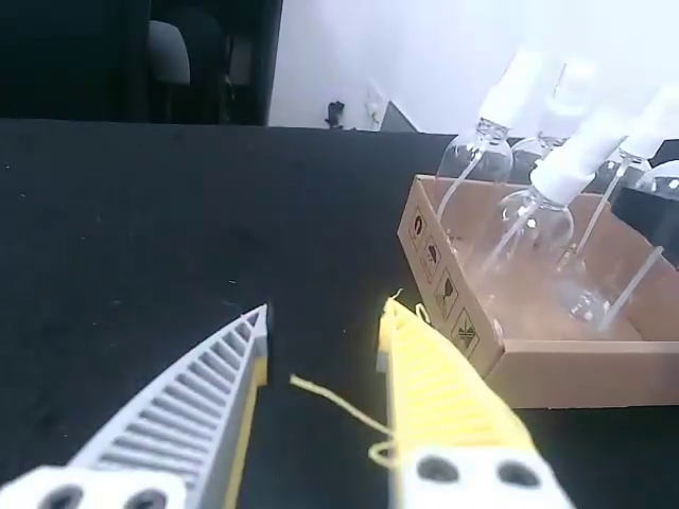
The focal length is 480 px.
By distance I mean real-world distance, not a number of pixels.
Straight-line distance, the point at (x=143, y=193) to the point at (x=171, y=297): 11.2 cm.
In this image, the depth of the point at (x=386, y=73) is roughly 138.3 cm.
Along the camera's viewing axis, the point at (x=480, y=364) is 25.0 cm out.
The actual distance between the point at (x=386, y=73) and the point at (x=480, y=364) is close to 126.8 cm.
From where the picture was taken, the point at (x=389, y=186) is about 44.5 cm away.
